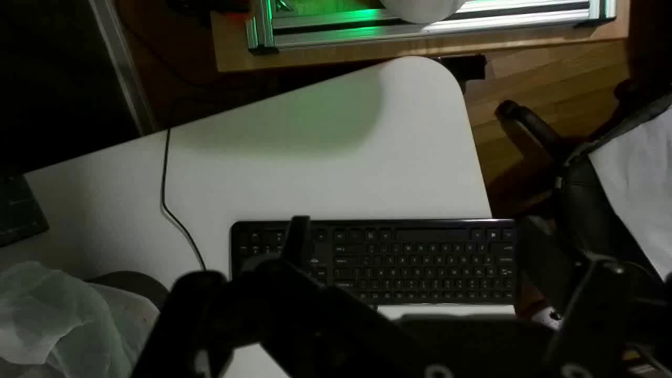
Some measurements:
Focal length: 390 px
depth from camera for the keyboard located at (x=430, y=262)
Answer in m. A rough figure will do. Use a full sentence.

The camera is separated from the keyboard located at (x=430, y=262) by 0.60 meters.

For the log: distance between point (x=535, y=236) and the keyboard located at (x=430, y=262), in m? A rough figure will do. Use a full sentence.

The segment joining point (x=535, y=236) and the keyboard located at (x=430, y=262) has a length of 0.47 meters.

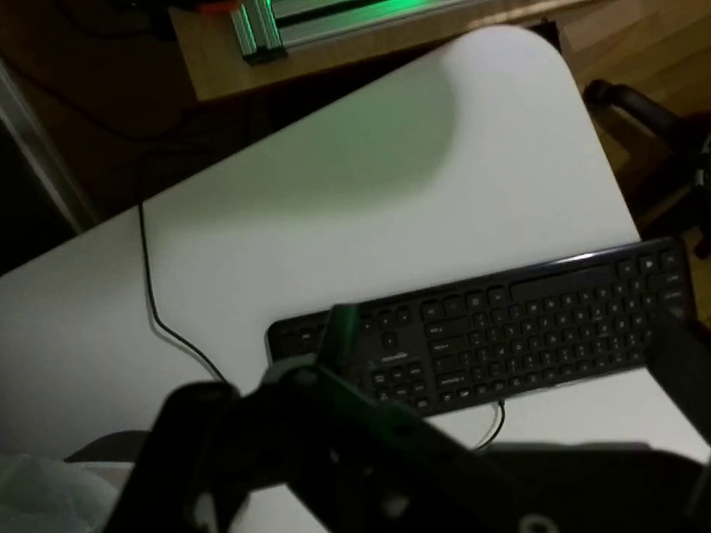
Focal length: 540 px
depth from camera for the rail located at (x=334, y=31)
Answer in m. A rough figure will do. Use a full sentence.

The camera is separated from the rail located at (x=334, y=31) by 0.51 meters.

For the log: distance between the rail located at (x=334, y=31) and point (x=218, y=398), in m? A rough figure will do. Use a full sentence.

The segment joining the rail located at (x=334, y=31) and point (x=218, y=398) has a length of 0.47 meters.

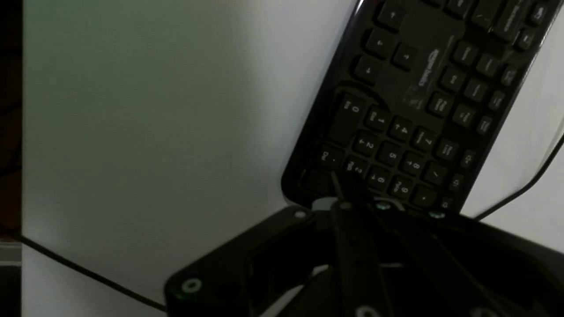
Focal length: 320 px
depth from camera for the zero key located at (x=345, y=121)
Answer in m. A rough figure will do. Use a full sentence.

The camera is separated from the zero key located at (x=345, y=121) by 0.22 meters.

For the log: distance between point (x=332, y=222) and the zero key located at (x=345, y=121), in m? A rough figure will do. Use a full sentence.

The segment joining point (x=332, y=222) and the zero key located at (x=345, y=121) has a length of 0.12 meters.

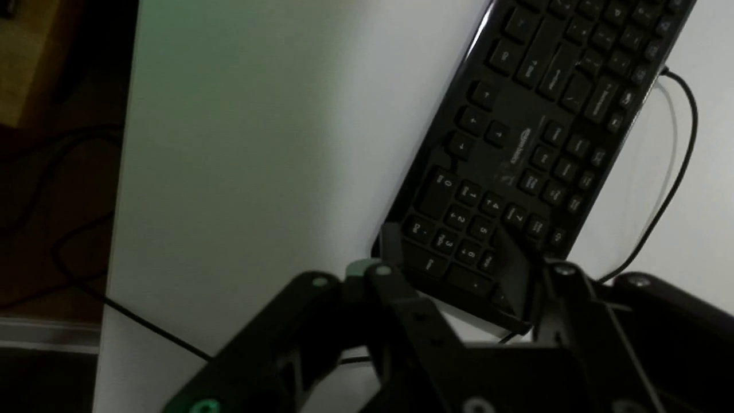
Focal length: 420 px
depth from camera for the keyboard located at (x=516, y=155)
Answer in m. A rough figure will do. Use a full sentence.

The camera is separated from the keyboard located at (x=516, y=155) by 0.30 meters.

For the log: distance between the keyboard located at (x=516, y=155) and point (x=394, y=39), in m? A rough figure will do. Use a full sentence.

The segment joining the keyboard located at (x=516, y=155) and point (x=394, y=39) has a length of 0.12 meters.

